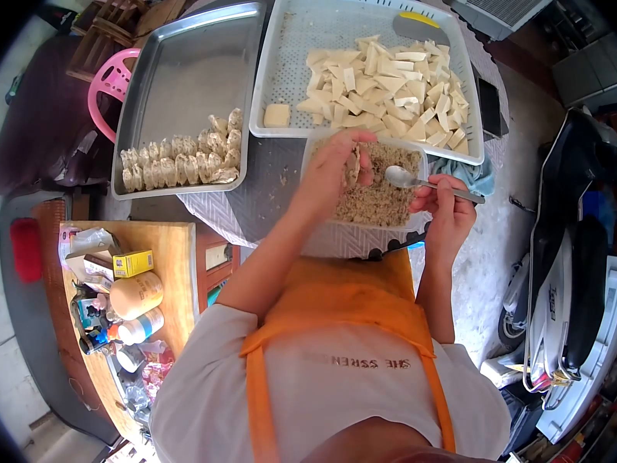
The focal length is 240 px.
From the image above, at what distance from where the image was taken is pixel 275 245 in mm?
291

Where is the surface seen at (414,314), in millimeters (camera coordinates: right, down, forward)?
(137, 105, 269)

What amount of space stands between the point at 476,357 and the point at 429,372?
155.3 cm

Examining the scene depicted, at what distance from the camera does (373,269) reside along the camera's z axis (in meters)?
0.432

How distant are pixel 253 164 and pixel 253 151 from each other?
2.6 centimetres

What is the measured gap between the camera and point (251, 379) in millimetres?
171

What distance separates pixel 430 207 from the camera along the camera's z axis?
308mm

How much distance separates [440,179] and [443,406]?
260 millimetres

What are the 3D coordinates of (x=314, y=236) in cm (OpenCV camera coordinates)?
(1.0, 0.9, 44.0)

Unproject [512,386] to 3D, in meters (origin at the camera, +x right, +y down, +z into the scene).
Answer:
(1.311, 0.976, 0.827)

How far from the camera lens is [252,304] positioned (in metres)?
0.314

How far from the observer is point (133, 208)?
3.771 feet

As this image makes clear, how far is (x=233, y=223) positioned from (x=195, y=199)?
96 mm

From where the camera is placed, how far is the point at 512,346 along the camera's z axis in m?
0.817

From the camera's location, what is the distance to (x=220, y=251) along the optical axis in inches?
35.38

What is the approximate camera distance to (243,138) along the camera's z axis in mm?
383

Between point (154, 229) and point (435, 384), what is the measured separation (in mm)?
721

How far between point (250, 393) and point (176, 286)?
1.759 ft
